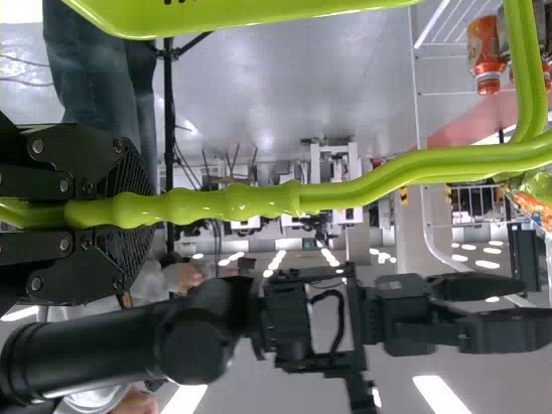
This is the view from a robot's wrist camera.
> how far is pixel column 226, row 1 from the green basket at column 270, row 11 in real life
4.2 centimeters
> Which would the camera see as farther away: pixel column 199, row 346 or pixel column 525, row 23?
pixel column 199, row 346
> Which has more distance from the camera: pixel column 287, row 208 or pixel column 326, row 1?
pixel column 326, row 1
